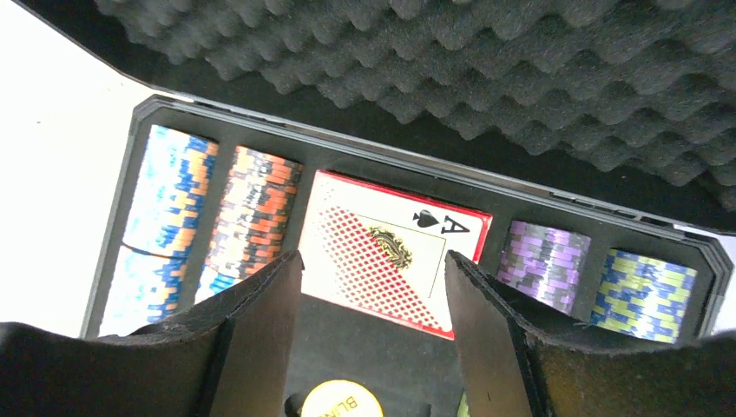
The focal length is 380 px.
1. If you measured straight from the point at <64, 228> to the point at <660, 215> with a ruler, what would you get? No need to be exact. Reply in plain English.
The real-world distance between the point at <64, 228> and the point at <660, 215> is approximately 15 inches.
2. Measure the point at <233, 109> to the point at <394, 320>, straight line. No need to be exact. Reply in plain English.
From the point at <233, 109> to the point at <394, 320> it is 6 inches.
3. Estimate how far from the lens the point at <394, 320> is. No need to be exact. Reply in plain English.
The point at <394, 320> is at a depth of 8 inches.
4. Depth of the point at <233, 109> from the viewer? No need to be exact. Reply in plain English.
The distance from the camera to the point at <233, 109> comes out to 8 inches.
5. How far is the point at <660, 215> from where the picture was taken? No need to be exact. Reply in plain English.
The point at <660, 215> lies at roughly 7 inches from the camera.
6. how far is the point at <224, 281> from the point at <402, 333> in real life
No need to be exact. Reply in plain English.
The real-world distance between the point at <402, 333> and the point at <224, 281> is approximately 4 inches.
7. In this image, which is closer: the point at <238, 273> or the point at <64, 228>? Reply in plain English.
Of the point at <238, 273> and the point at <64, 228>, the lower depth value goes to the point at <238, 273>.
